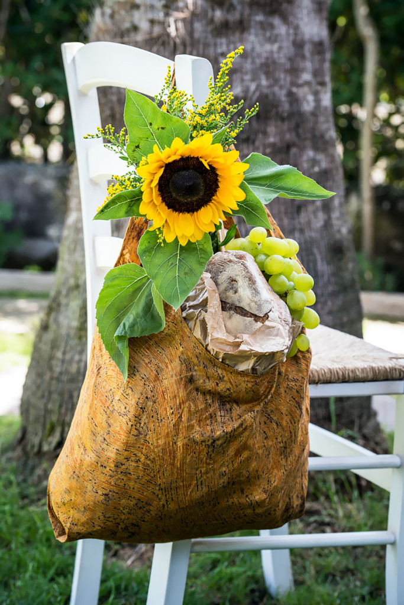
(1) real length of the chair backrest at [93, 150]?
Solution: 49.0 cm
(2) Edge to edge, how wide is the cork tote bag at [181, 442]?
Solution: 32.3 cm
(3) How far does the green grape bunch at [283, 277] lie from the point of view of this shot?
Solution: 108.2 cm
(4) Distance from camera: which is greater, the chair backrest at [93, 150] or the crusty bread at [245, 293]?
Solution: The chair backrest
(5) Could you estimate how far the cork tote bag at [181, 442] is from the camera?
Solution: 105.9 cm
